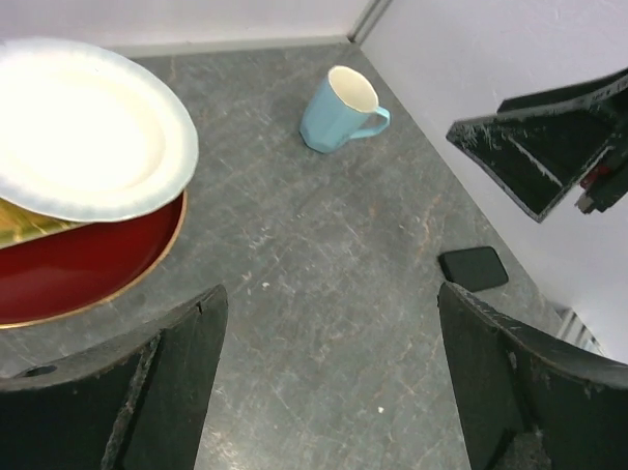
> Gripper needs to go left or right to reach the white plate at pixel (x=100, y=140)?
Left!
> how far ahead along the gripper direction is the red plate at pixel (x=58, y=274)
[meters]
The red plate at pixel (x=58, y=274) is 0.133 meters ahead.
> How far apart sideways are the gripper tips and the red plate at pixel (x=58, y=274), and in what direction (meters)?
Approximately 0.255 meters left.
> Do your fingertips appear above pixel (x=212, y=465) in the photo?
Yes.
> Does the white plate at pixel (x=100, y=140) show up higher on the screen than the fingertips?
Yes.
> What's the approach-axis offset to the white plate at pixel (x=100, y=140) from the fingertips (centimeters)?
The white plate at pixel (x=100, y=140): 26.4 centimeters.
